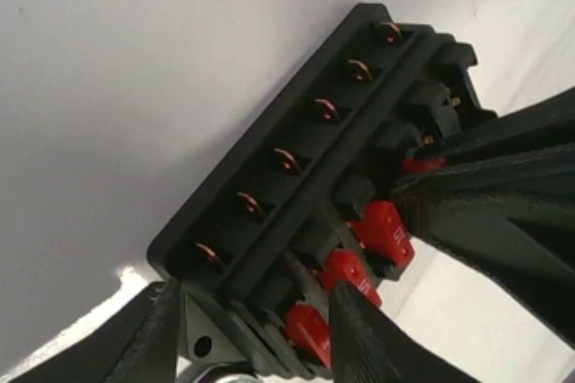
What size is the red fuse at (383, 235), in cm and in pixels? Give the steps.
Actual span ~ 1.7 cm
Edge pixels: (367, 204), (398, 265)
Apparent span = sqrt((398 - 367)**2 + (265 - 204)**2) = 68 px
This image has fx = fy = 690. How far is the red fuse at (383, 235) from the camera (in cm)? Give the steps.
Depth = focal length * actual span / apparent span = 690 * 1.7 / 68 = 17.2 cm
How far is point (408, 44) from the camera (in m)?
0.170
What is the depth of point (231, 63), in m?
0.162
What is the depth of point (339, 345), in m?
0.132
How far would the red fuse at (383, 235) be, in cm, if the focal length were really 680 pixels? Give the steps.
Depth = focal length * actual span / apparent span = 680 * 1.7 / 68 = 17.0 cm
